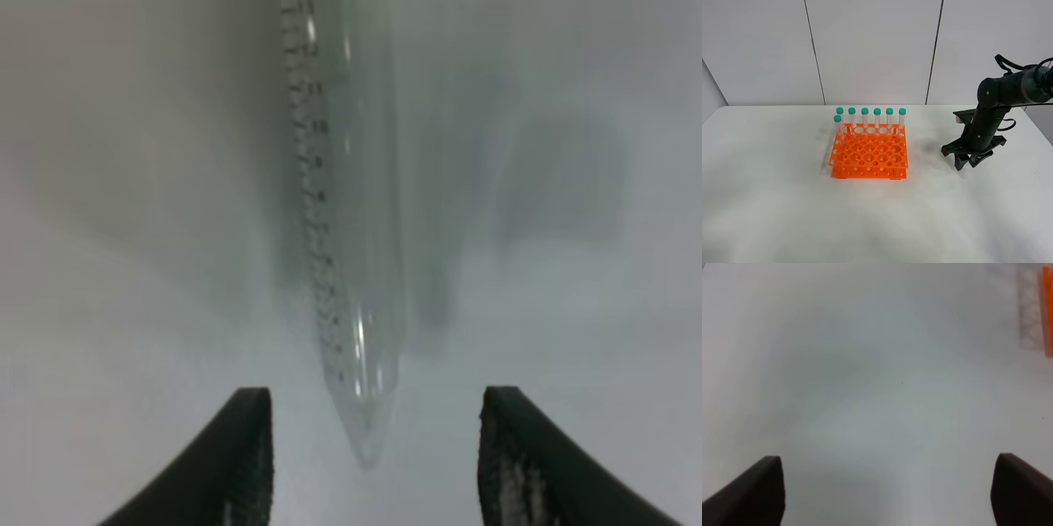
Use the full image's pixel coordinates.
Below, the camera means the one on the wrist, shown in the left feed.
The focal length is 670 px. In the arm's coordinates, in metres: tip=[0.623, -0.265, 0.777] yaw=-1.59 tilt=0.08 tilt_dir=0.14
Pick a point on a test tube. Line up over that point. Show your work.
Test tube: pixel (351, 242)
Spot straight below the gripper: (360, 346)
Gap right in the picture ≈ -0.002 m
Gap up in the picture ≈ 0.025 m
Picture right, in the arm's axes = (cos(yaw), sin(yaw)) = (cos(-1.59), sin(-1.59)) = (-0.019, -1.000)
Picture up, in the arm's axes = (-sin(yaw), cos(yaw)) = (1.000, -0.019)
Move = gap right * picture right + gap up * picture up = -0.002 * (-0.019, -1.000) + 0.025 * (1.000, -0.019) = (0.025, 0.002) m
New position = tip + move = (0.623, -0.265) + (0.025, 0.002) = (0.648, -0.263) m
Distance to move = sqrt(0.025^2 + 0.002^2) = 0.025 m
Lined up already (within 0.02 m)? 0.025 >= 0.02, so no
